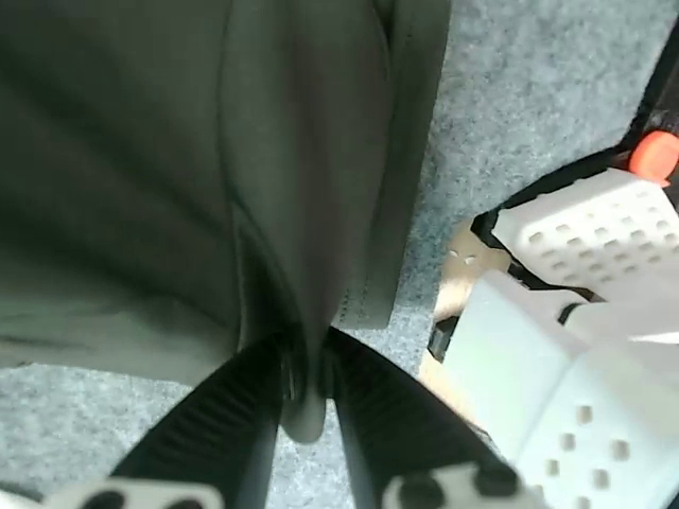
Estimate the camera's range to point (156, 445). Measure in centimetres. Tell me briefly. The camera sees point (156, 445) at a depth of 8.5 cm.
Tell me if point (107, 59) is beyond 6 cm from the camera. Yes.
how far away is point (94, 215) from the olive shirt near (160, 180)
Measure in centimetres. Tell me briefly. Measured point to point, the olive shirt near (160, 180) and point (94, 215) are 2.0 cm apart.
distance camera point (501, 323)
Measure in centimetres. Tell me briefly. Point (501, 323) lies at roughly 14.6 cm from the camera.
Give me the range from the camera to point (475, 56). Measure in centimetres. Tell me briefly. Relative to the camera, point (475, 56) sits at a depth of 15.1 cm.
Pick the nearer of point (124, 487) and point (94, 215). Tell me briefly. In the comparison between point (124, 487) and point (94, 215), the closer to the camera is point (124, 487).
dist point (124, 487) to point (156, 445)? Measure in centimetres. Tell me briefly. The estimated distance from point (156, 445) to point (124, 487) is 1.2 cm.
